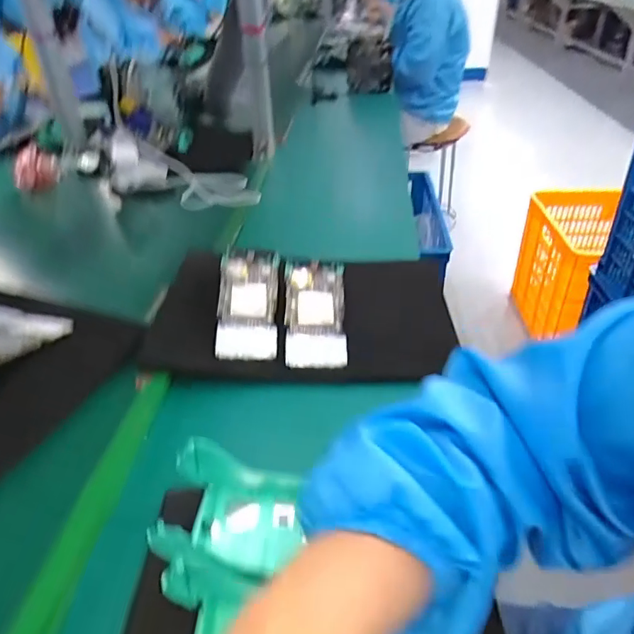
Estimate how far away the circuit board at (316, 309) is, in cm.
58.6
